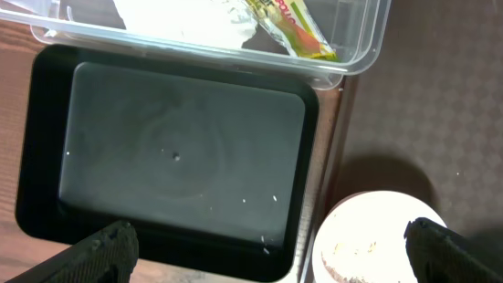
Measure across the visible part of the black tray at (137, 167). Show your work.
True size ≈ 27.4 cm
Edges: (25, 138), (304, 184)
Apparent size = √((304 − 25)² + (184 − 138)²) = 283 px
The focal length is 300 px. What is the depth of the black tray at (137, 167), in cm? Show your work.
Distance = focal length × true size ÷ apparent size = 300 × 27.4 ÷ 283 = 29.0 cm
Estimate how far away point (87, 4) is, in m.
0.310
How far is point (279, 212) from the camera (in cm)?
30.5
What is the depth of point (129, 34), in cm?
20.9
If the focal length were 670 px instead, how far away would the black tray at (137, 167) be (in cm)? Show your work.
Distance = focal length × true size ÷ apparent size = 670 × 27.4 ÷ 283 = 64.9 cm
